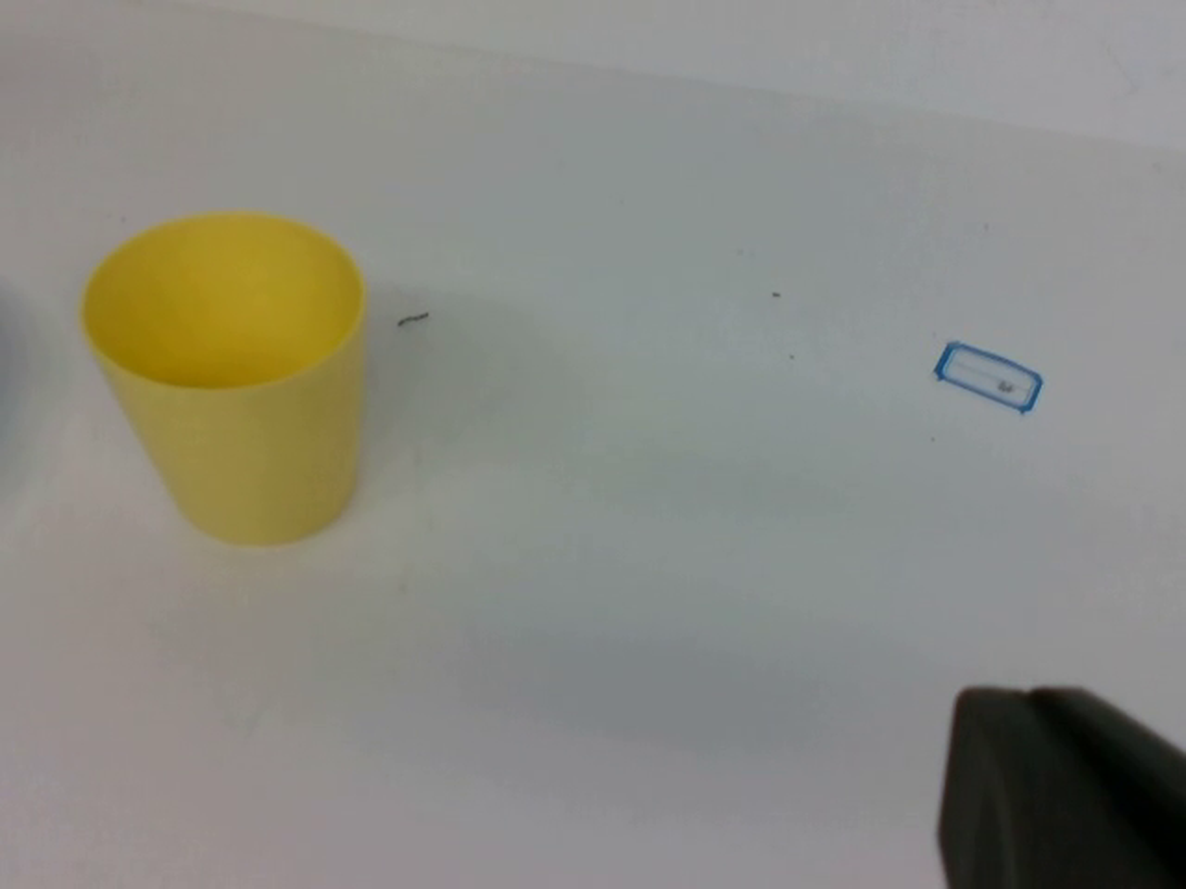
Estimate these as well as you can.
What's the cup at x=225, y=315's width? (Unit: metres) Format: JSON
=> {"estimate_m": 0.070}
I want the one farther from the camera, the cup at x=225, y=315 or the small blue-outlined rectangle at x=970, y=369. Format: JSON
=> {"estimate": "small blue-outlined rectangle"}
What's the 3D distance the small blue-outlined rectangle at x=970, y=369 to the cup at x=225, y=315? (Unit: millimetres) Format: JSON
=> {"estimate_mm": 291}
